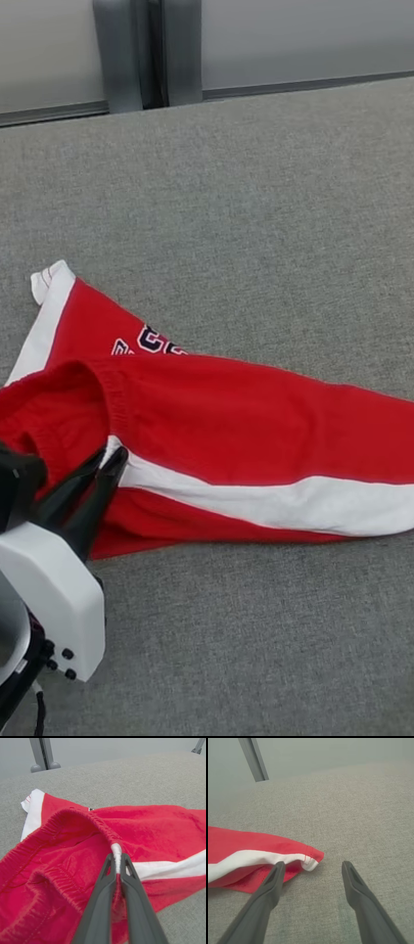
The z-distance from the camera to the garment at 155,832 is 149 mm.
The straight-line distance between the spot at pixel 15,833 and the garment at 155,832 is 157 mm.
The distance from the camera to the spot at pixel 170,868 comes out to 127 mm.
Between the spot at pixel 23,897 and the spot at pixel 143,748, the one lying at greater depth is the spot at pixel 143,748.
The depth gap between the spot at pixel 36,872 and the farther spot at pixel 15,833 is 46 mm.
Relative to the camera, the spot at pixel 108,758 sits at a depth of 682 mm.
